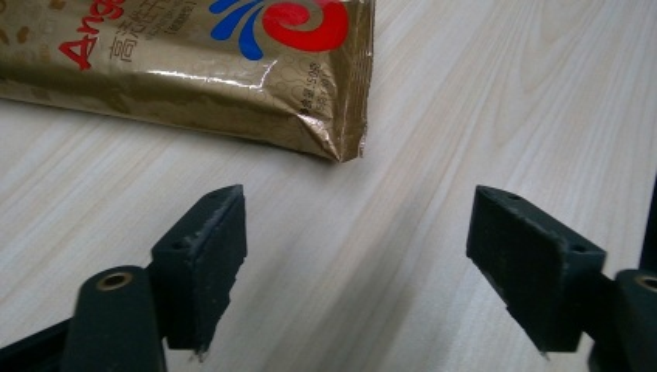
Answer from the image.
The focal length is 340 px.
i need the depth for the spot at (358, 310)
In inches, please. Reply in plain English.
The spot at (358, 310) has a depth from the camera of 4.8 inches.
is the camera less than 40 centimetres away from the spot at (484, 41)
Yes.
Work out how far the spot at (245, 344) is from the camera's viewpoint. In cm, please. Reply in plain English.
Seen from the camera, the spot at (245, 344) lies at a depth of 11.4 centimetres.
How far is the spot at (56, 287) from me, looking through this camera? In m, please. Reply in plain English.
From the lens, the spot at (56, 287) is about 0.117 metres away.
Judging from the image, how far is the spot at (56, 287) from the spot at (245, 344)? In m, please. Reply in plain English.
The spot at (56, 287) and the spot at (245, 344) sit about 0.070 metres from each other.
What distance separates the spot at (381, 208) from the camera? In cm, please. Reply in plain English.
The estimated depth of the spot at (381, 208) from the camera is 13.9 centimetres.
